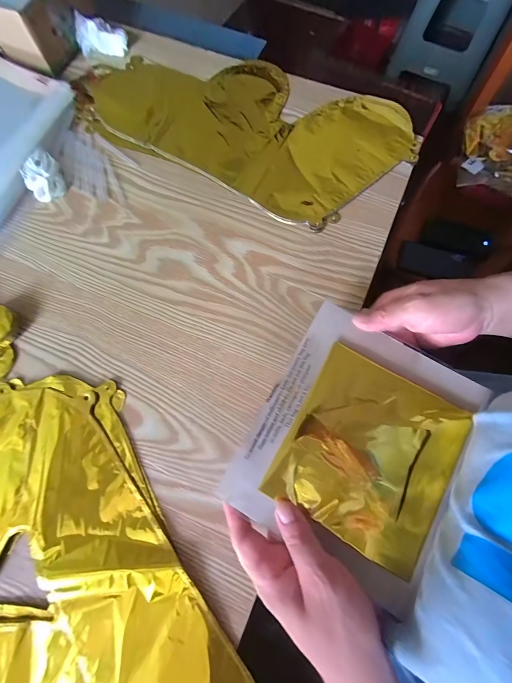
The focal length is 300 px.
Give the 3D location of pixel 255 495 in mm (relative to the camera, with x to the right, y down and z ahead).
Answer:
(-1, 122, 238)

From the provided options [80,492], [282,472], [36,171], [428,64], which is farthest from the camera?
[428,64]

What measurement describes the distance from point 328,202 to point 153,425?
0.322 meters

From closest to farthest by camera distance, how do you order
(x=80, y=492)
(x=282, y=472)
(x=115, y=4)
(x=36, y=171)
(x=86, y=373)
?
(x=282, y=472) → (x=80, y=492) → (x=86, y=373) → (x=36, y=171) → (x=115, y=4)

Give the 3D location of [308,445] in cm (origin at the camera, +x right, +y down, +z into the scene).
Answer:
(4.3, 8.4, 24.4)

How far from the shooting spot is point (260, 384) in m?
0.308

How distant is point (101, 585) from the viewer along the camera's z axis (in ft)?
0.833

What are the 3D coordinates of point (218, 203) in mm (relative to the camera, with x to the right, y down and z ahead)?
(-46, -170, 370)

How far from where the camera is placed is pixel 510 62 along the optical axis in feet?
2.191

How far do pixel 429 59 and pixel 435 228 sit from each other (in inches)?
46.24

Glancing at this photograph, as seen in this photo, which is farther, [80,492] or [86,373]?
[86,373]

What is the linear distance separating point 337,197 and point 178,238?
0.198 m

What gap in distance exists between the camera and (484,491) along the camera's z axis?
176 mm

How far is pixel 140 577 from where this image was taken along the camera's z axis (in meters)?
0.256

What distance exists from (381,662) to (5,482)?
332 millimetres

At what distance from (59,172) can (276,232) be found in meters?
0.287

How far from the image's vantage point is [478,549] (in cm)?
16.4

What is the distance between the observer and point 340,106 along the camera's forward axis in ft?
1.319

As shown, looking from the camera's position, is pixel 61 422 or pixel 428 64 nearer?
pixel 61 422

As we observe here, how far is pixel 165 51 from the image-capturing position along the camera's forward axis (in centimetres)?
44.7

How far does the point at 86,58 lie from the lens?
1.469ft

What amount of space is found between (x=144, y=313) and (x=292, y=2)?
7.174 ft

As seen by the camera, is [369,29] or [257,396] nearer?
[257,396]
